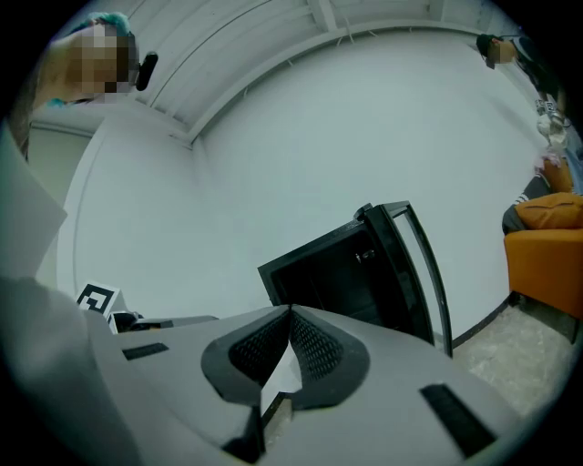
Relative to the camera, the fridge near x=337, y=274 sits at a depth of 0.626 meters.
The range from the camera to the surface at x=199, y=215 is 1.037 meters.
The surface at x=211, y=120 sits 1.194 meters from the camera.
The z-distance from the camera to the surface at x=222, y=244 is 0.987 meters.
